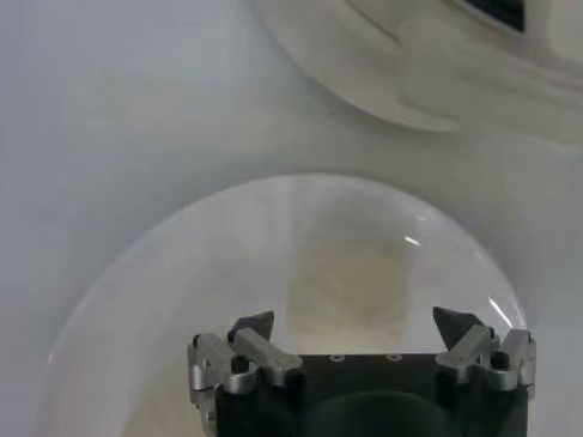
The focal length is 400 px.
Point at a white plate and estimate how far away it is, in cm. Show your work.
Position in the image: (213, 268)
Edge pixels: (58, 345), (466, 233)
Apparent span = sqrt((466 - 58)**2 + (345 - 233)**2) = 423 px
Real span ~ 24.2 cm
Distance from the camera = focal length * real span / apparent span = 400 * 24.2 / 423 = 22.9 cm
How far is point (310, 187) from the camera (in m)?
0.232
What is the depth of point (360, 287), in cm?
26.1
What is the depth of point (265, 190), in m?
0.226
